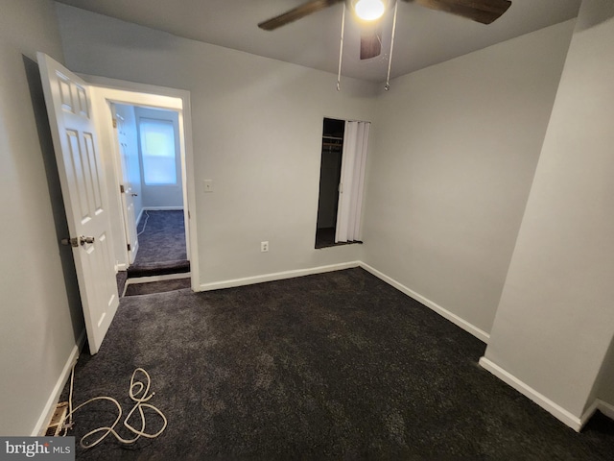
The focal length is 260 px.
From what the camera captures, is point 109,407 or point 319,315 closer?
point 109,407

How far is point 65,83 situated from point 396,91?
297 centimetres

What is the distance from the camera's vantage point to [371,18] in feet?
4.07

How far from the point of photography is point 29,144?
55.3 inches

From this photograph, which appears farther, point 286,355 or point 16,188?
point 286,355

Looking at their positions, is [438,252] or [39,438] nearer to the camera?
[39,438]

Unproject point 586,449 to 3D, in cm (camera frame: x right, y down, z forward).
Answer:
(155, 121, 142)

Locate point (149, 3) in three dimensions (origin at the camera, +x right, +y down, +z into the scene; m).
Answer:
(-1.07, -1.54, 1.74)

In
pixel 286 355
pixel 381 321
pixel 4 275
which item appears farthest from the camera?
pixel 381 321

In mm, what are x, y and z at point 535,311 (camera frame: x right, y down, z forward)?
(1504, 533, 1683)

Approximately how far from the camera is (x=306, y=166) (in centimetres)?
305

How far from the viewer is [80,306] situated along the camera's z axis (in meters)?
1.99

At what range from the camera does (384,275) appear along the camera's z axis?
3.35m

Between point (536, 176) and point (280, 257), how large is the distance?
2.48m

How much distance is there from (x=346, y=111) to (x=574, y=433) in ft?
10.8

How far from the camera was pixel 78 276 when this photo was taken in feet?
5.47

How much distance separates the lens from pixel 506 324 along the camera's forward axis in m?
1.85

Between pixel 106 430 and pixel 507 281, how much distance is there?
2634 mm

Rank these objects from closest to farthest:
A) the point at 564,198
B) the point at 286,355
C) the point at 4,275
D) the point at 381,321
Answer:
the point at 4,275 < the point at 564,198 < the point at 286,355 < the point at 381,321

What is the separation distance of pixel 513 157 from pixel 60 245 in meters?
3.34

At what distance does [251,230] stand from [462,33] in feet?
8.29

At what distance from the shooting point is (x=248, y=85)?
2551 millimetres

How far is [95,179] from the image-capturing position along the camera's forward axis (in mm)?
2049
